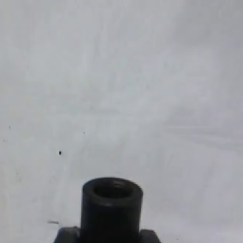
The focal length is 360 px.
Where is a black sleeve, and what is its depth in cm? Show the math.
Pixel: (112, 203)
Opposite edges: (81, 238), (138, 241)
Span in the image = √((138 − 81)² + (241 − 238)²) = 57 px
Real span ≈ 1.7 cm
Distance from the camera = focal length × real span / span in the image = 360 × 1.7 / 57 = 10.7 cm
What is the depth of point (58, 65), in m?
0.236
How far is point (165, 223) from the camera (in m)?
0.237
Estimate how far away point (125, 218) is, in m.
0.103
